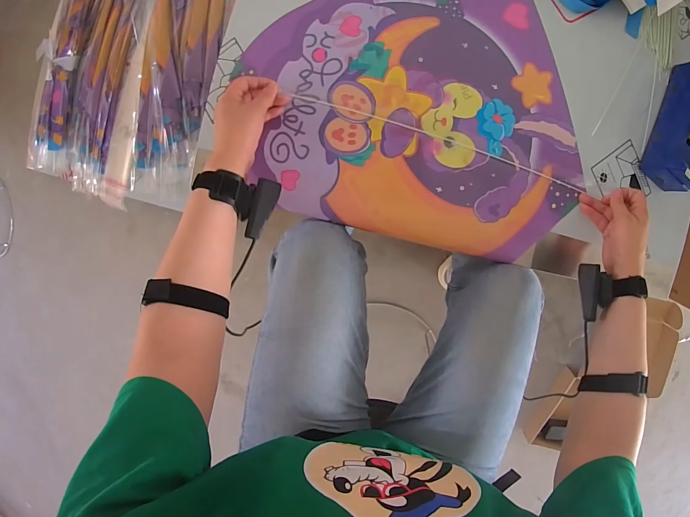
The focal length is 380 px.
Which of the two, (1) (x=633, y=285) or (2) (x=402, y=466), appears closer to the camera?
(2) (x=402, y=466)

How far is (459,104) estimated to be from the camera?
0.450 metres

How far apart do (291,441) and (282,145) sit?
1.186ft

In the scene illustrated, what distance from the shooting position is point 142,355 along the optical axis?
317mm

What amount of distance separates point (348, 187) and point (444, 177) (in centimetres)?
12.5

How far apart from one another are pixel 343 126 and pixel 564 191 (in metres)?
0.313

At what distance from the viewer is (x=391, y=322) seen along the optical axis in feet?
3.301

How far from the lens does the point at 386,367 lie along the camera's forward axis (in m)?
1.047

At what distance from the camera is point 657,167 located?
386 mm

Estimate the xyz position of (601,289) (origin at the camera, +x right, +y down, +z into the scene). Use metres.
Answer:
(0.301, 0.044, 0.379)

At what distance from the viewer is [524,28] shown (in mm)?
409

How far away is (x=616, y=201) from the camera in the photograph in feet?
1.312

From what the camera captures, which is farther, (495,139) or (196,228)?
(495,139)

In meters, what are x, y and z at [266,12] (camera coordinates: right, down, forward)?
(-0.114, -0.339, 0.444)

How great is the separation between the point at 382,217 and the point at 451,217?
90mm

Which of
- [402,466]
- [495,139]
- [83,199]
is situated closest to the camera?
[402,466]

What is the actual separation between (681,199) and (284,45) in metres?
0.650

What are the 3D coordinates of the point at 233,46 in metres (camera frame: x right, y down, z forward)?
(-0.161, -0.293, 0.463)

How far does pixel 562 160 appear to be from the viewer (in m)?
0.449

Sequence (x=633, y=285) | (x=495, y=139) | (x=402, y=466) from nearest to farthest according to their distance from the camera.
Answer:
1. (x=402, y=466)
2. (x=633, y=285)
3. (x=495, y=139)

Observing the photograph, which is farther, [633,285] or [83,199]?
[83,199]

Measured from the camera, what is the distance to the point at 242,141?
404 millimetres

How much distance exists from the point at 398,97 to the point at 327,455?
419 millimetres
